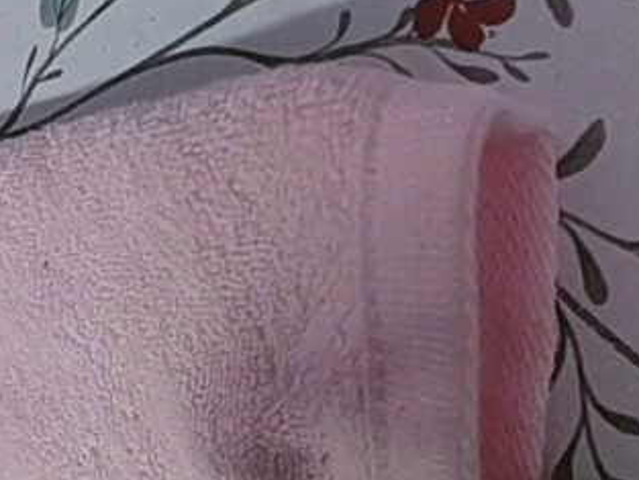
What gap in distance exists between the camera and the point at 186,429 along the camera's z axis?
0.117 metres

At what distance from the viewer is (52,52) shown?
0.467 ft

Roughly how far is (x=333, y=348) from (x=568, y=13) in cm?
5.7

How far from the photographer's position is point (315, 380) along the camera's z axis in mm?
96

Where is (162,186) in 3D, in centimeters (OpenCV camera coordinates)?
(-2.4, -0.8, 10.6)

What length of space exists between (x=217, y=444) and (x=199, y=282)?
2.9cm

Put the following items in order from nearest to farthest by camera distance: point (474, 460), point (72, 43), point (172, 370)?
1. point (474, 460)
2. point (172, 370)
3. point (72, 43)

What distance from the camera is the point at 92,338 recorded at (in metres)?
0.126

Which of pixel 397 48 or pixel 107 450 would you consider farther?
pixel 107 450

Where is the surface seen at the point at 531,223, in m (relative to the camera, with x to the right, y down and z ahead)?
(0.026, -0.002, 0.082)

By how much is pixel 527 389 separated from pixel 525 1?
54mm

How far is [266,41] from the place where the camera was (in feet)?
0.376

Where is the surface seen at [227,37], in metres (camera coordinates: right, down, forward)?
(-0.016, -0.036, 0.119)

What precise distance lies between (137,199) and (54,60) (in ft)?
0.179

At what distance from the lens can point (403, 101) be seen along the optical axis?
3.17 inches

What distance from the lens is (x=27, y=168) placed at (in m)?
0.125

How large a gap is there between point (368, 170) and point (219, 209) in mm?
27

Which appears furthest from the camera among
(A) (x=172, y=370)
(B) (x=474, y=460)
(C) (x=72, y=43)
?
(C) (x=72, y=43)

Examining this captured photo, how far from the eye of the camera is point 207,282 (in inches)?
4.14

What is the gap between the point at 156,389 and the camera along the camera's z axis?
119 mm

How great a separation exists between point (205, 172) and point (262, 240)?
1.4cm

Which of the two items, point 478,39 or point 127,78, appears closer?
point 478,39

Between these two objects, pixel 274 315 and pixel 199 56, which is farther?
pixel 199 56
